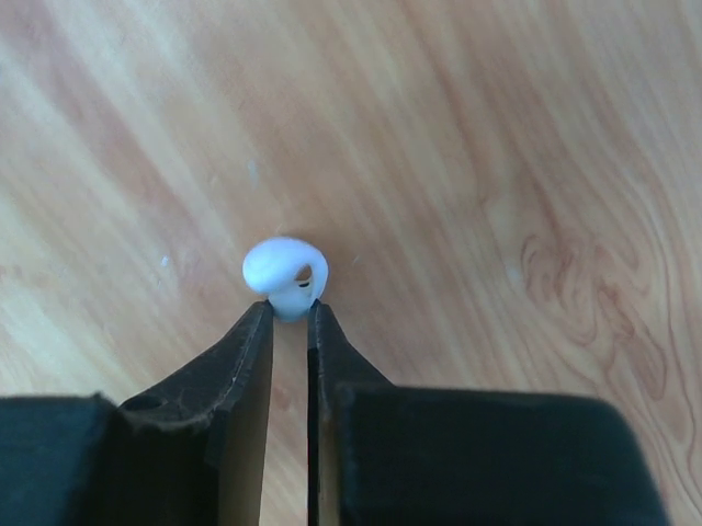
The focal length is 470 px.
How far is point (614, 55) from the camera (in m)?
0.125
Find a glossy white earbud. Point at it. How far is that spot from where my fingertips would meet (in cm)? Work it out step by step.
Where the fingertips would meet: at (283, 317), depth ≈ 14.9 cm
Glossy white earbud: at (279, 258), depth ≈ 13.9 cm
Ahead = object depth − fingertip depth = 13.9 − 14.9 = -1.0 cm
Right of the fingertips ≈ -0.1 cm
Down from the fingertips ≈ -1.9 cm
Distance = √(ahead² + right² + down²) = √((-1.0)² + (-0.1)² + (-1.9)²) = 2.1 cm
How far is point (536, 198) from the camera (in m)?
0.139
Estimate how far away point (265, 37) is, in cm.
12.4
